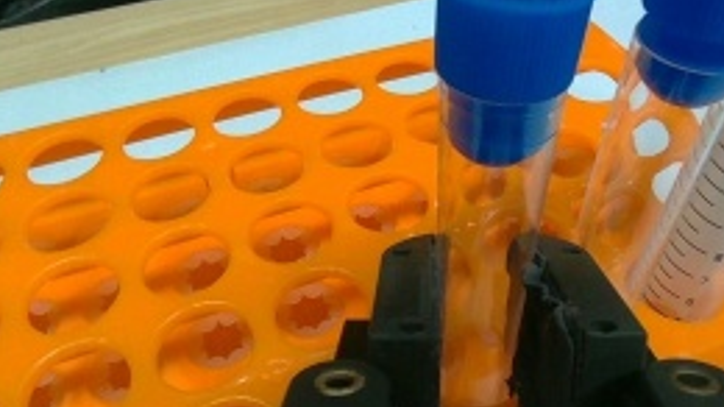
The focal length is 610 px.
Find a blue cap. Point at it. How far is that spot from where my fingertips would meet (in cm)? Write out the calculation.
Where the fingertips would meet: at (474, 308), depth ≈ 11.4 cm
Blue cap: at (485, 1), depth ≈ 4.8 cm
Forward = object depth - fingertip depth = 4.8 - 11.4 = -6.6 cm
Right of the fingertips ≈ -0.5 cm
Down from the fingertips ≈ -2.9 cm
Straight-line distance = √(forward² + right² + down²) = √((-6.6)² + (-0.5)² + (-2.9)²) = 7.2 cm
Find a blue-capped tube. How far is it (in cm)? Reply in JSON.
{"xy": [491, 202], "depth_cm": 6.5}
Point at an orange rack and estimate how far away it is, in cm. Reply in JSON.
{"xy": [104, 266], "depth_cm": 12.7}
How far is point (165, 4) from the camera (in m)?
0.327
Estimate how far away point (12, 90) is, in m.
0.246
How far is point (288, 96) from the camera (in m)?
0.163
